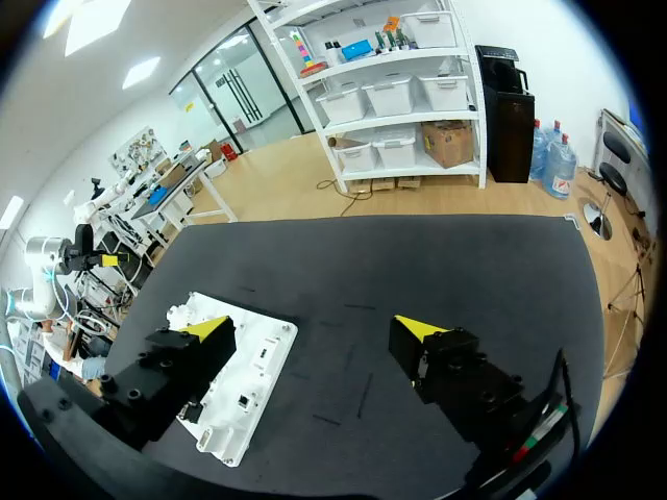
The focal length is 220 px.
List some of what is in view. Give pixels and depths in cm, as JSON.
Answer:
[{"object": "board", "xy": [267, 359], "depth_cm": 25.4}]

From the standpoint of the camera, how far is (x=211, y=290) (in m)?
0.436

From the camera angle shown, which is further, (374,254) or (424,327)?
(374,254)

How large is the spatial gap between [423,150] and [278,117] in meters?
2.511

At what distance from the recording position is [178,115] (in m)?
3.069

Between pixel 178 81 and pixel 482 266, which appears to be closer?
pixel 482 266

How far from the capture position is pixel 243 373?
27.1 centimetres

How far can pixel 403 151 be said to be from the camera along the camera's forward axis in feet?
4.351

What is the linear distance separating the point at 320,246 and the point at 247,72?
11.404ft

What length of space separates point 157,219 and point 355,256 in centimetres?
335.0

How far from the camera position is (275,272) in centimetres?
39.7

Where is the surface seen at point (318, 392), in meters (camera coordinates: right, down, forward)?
(-0.004, 0.183, 0.228)

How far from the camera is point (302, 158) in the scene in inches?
99.74

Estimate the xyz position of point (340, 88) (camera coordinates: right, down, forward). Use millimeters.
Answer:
(135, -1138, 1312)

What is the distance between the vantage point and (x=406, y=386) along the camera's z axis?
0.638 feet

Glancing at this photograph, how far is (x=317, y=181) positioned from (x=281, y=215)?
478 millimetres

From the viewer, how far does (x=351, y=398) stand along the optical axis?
8.21 inches
